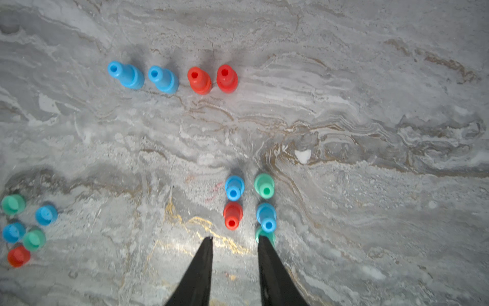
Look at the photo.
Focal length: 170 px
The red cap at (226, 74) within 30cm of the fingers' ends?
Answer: yes
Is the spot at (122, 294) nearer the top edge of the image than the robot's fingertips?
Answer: no
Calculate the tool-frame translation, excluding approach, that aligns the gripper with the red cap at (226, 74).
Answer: 1.4cm left, then 7.2cm up
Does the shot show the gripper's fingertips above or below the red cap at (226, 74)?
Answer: below
